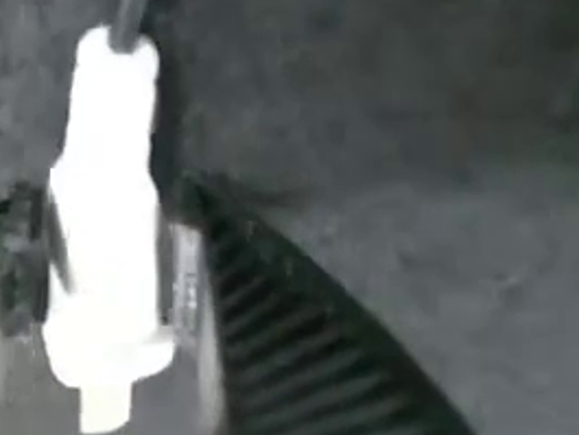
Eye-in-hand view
Q1. What's the camera depth reading for the plug at pixel 110,274? I need it in cm. Leave out the unit.
A1. 12.1

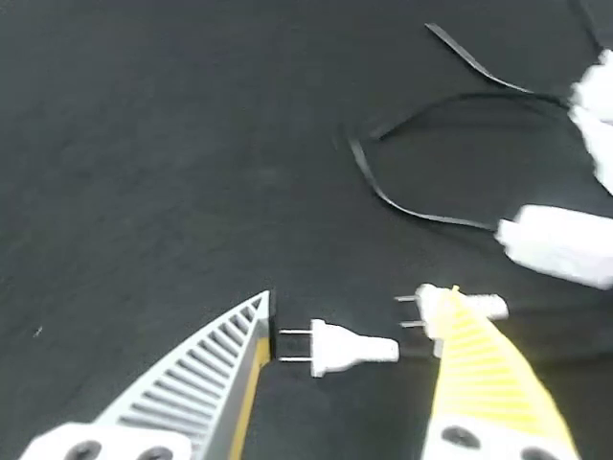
Q2. What's the camera depth reading for the point at 102,327? I need it in cm. Leave out the unit.
A2. 20.4

